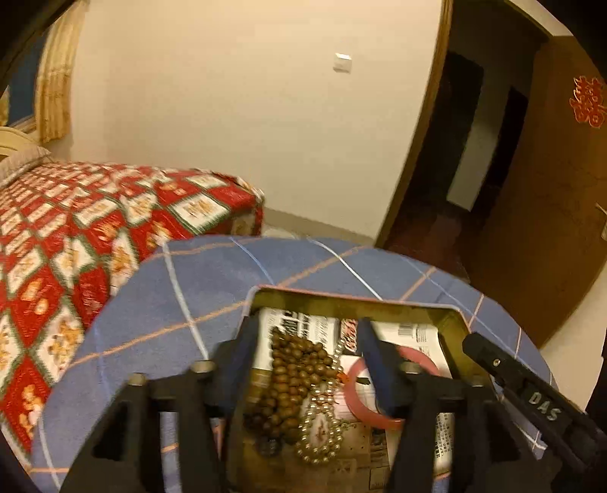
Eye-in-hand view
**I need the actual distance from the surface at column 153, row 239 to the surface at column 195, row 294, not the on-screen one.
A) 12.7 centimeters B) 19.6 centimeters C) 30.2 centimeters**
A)

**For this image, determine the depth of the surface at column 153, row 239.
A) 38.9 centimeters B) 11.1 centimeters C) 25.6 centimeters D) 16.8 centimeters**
C)

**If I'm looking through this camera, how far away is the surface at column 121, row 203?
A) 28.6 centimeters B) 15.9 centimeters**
A)

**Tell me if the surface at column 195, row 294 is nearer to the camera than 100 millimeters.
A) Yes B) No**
B)

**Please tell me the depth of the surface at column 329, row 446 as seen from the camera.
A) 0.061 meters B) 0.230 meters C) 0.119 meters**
C)

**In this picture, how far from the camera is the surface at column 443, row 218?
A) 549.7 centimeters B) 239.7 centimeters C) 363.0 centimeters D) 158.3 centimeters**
B)

